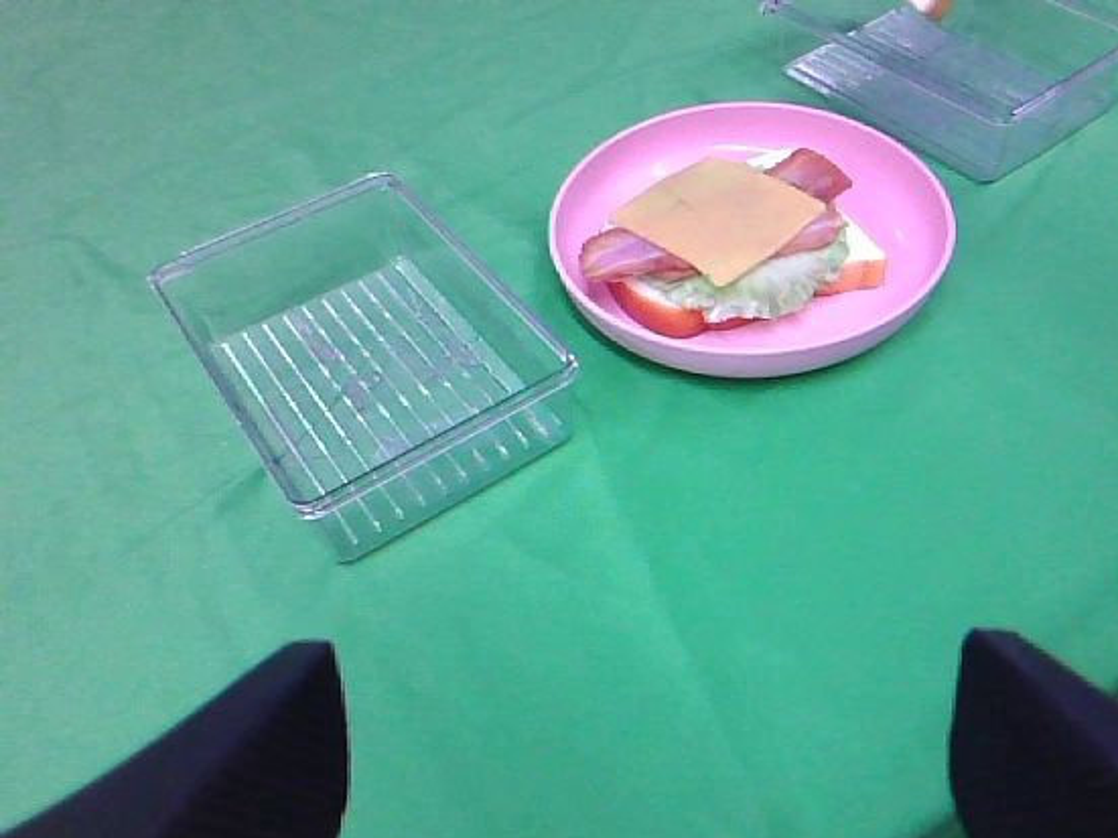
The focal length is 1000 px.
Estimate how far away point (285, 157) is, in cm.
63.6
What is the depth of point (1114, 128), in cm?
61.1
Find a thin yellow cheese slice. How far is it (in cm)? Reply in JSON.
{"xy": [719, 214], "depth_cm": 51.3}
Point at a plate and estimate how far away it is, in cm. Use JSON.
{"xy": [899, 201], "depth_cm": 55.0}
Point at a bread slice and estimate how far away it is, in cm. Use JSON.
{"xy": [660, 315], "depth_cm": 49.8}
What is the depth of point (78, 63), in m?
0.726
